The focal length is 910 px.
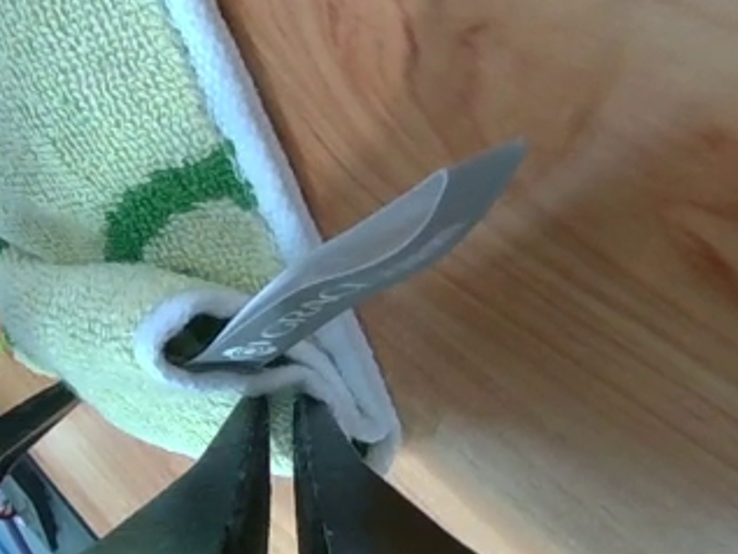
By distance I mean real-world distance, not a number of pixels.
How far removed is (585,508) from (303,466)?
3.7cm

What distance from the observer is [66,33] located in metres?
0.124

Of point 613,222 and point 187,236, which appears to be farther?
point 187,236

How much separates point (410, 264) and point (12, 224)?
0.092 meters

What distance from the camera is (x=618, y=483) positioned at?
4.37 inches

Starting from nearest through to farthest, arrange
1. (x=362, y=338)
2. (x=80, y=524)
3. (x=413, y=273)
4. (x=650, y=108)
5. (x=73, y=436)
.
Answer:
(x=650, y=108) → (x=413, y=273) → (x=362, y=338) → (x=73, y=436) → (x=80, y=524)

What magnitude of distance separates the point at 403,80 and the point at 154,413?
0.274 ft

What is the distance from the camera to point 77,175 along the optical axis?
141 millimetres

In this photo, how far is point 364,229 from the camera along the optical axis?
0.107 m

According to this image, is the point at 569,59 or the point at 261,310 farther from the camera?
the point at 261,310

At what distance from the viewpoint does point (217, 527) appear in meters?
0.089

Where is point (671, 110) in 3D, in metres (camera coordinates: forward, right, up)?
(0.079, 0.026, 0.014)

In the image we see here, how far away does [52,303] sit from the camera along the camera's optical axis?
15.7 cm

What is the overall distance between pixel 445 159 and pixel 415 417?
50mm

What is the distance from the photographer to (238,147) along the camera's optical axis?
0.120 meters

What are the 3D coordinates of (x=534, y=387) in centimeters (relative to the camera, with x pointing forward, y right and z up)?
(11.3, 2.0, -1.4)

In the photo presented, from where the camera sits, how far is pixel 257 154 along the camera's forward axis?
120 millimetres

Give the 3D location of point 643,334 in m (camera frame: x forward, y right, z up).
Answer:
(0.095, 0.028, -0.006)

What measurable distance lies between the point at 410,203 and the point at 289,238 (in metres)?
0.029

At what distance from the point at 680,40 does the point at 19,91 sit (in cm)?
10.2

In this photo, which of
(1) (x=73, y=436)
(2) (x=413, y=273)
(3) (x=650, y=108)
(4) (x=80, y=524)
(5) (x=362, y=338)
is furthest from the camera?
(4) (x=80, y=524)

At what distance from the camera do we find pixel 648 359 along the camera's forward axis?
0.096 meters

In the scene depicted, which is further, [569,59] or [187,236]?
[187,236]
